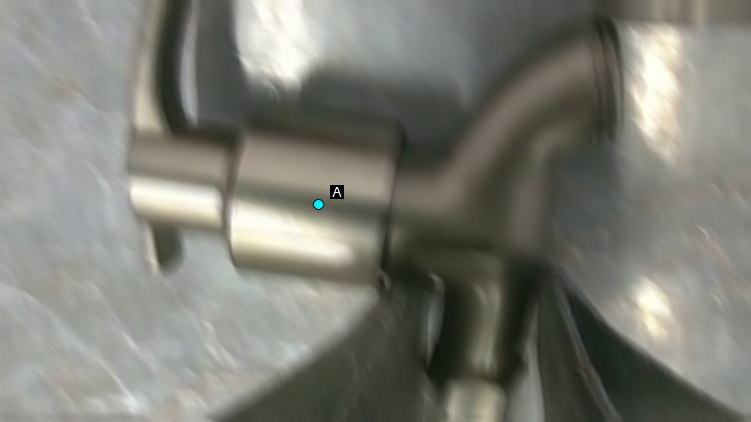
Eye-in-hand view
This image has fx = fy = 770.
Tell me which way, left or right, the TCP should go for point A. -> left
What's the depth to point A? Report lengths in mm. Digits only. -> 122
